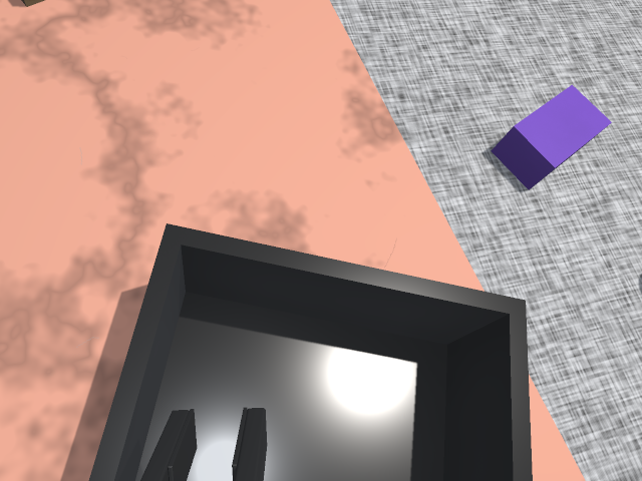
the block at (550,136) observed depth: 317 millimeters
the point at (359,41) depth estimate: 354 millimeters
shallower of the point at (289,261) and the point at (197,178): the point at (289,261)
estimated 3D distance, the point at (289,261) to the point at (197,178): 105 millimeters
